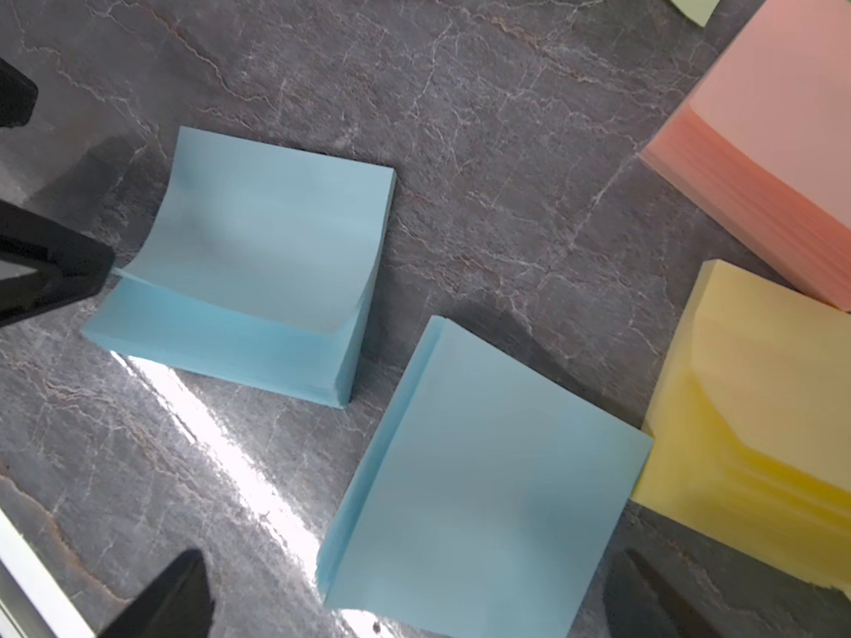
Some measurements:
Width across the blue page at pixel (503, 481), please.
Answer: About 7.9 cm.
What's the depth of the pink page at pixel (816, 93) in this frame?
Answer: About 16.5 cm.
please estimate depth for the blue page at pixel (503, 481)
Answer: About 15.7 cm.
